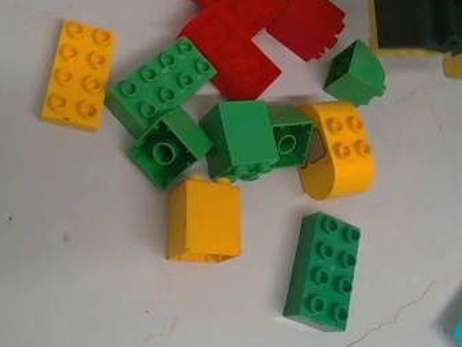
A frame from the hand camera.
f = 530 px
- If the green brick at x=324, y=261 were knocked directly away from the yellow-orange block at x=85, y=49, would it slide toward the left or right edge of the picture?
- Right.
- After a horizontal flip of the picture, would the yellow-orange block at x=85, y=49 sit further to the right or left than the green brick at x=324, y=261?
- Right.
- Should a planner that only sees the left half of the picture be able to grasp the yellow brick at x=341, y=164?
- No.
